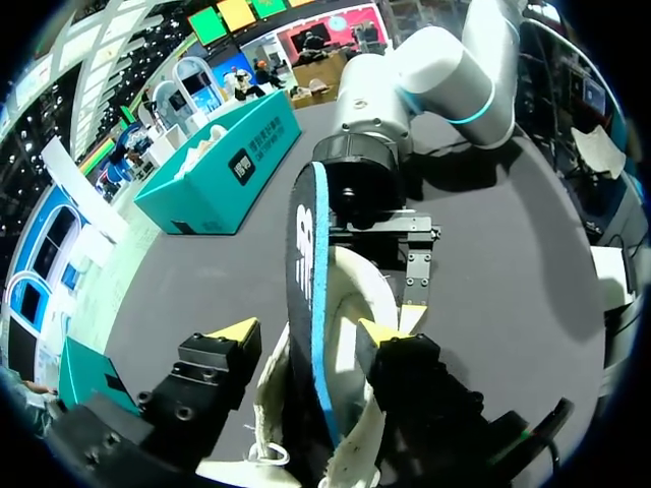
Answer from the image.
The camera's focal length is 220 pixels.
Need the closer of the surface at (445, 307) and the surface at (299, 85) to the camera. The surface at (445, 307) is the nearer one.
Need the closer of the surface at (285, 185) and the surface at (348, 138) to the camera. The surface at (348, 138) is the nearer one.
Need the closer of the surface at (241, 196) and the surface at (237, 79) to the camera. The surface at (241, 196) is the nearer one.
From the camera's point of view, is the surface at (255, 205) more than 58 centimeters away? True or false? False.
